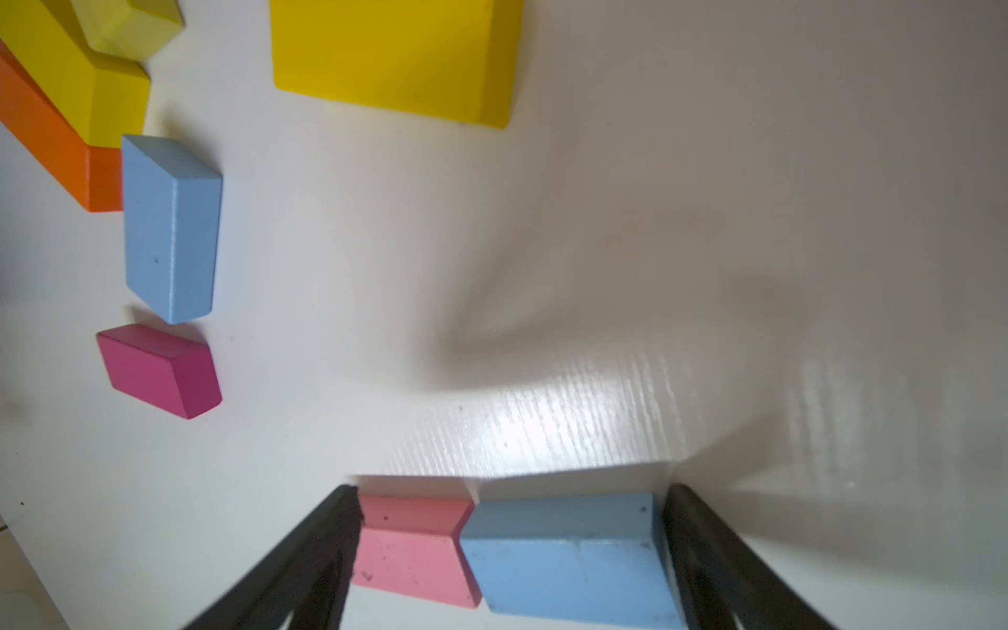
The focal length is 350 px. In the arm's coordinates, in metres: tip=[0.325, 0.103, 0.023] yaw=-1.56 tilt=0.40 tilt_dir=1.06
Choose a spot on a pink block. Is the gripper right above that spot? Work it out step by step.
Pink block: pixel (414, 557)
Where the gripper would land: (528, 469)
Error right in the picture ≈ -0.034 m
Error up in the picture ≈ -0.032 m
Picture right, in the arm's axes = (cos(yaw), sin(yaw)) = (cos(-1.56), sin(-1.56)) = (0.011, -1.000)
Picture up, in the arm's axes = (-sin(yaw), cos(yaw)) = (1.000, 0.011)
Move = error right × picture right + error up × picture up = -0.034 × (0.011, -1.000) + (-0.032) × (1.000, 0.011) = (-0.032, 0.034) m
Goal = tip + move = (0.325, 0.103) + (-0.032, 0.034) = (0.293, 0.137) m
Distance to move = √((-0.032)² + 0.034²) = 0.047 m
Lined up (within 0.02 m)? 0.047 ≥ 0.02, so no
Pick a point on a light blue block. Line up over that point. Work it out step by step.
Light blue block: pixel (568, 566)
Where the gripper would land: (528, 469)
Error right in the picture ≈ 0.016 m
Error up in the picture ≈ -0.016 m
Picture right, in the arm's axes = (cos(yaw), sin(yaw)) = (cos(-1.56), sin(-1.56)) = (0.011, -1.000)
Picture up, in the arm's axes = (-sin(yaw), cos(yaw)) = (1.000, 0.011)
Move = error right × picture right + error up × picture up = 0.016 × (0.011, -1.000) + (-0.016) × (1.000, 0.011) = (-0.016, -0.016) m
Goal = tip + move = (0.325, 0.103) + (-0.016, -0.016) = (0.309, 0.087) m
Distance to move = √((-0.016)² + (-0.016)²) = 0.023 m
Lined up before the move (within 0.02 m)? 0.023 ≥ 0.02, so no
